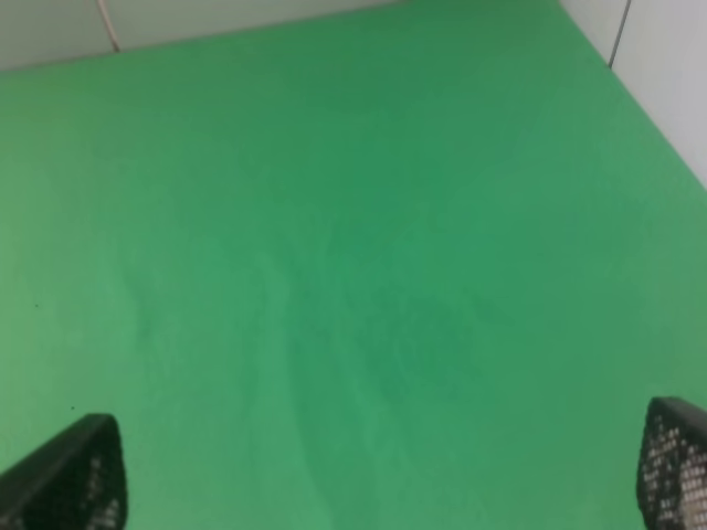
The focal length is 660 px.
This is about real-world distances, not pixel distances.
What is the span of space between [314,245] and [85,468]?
0.341 meters

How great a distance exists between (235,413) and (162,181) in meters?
0.207

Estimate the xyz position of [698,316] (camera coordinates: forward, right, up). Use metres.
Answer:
(0.382, 0.198, -0.028)

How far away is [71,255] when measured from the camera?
1.495ft

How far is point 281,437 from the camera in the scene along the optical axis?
35.6 cm

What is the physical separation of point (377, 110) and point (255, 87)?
10.8 cm

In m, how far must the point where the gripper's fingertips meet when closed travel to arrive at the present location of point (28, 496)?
0.056

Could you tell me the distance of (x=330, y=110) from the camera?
532 mm

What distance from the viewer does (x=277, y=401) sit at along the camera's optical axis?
0.370 metres

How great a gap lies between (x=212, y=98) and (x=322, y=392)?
0.294 m

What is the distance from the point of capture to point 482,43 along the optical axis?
22.61 inches

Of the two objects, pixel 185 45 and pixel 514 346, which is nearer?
pixel 514 346

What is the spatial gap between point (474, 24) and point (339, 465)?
0.419 meters

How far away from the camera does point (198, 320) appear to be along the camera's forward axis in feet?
1.347

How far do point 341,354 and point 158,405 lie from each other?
0.106m

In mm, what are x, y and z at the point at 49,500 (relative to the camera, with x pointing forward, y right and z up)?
(95, -43, -33)

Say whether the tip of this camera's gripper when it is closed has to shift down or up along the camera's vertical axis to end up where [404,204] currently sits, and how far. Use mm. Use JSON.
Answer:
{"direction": "up", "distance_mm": 74}

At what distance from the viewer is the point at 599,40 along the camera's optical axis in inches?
21.69

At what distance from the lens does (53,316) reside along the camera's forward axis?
42.3 cm

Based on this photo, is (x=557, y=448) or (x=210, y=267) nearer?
(x=557, y=448)

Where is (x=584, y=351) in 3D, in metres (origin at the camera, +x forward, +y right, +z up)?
(0.374, 0.131, -0.047)

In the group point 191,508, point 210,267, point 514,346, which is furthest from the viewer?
point 210,267

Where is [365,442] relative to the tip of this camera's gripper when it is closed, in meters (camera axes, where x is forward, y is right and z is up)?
(0.231, 0.003, -0.061)

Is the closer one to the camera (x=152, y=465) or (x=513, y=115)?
(x=152, y=465)

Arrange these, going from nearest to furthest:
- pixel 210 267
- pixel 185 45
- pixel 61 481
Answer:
pixel 61 481 → pixel 210 267 → pixel 185 45

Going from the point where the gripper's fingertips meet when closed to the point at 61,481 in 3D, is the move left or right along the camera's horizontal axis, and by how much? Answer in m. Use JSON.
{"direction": "left", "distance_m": 0.047}

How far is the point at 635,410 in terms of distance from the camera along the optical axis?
34.9 centimetres
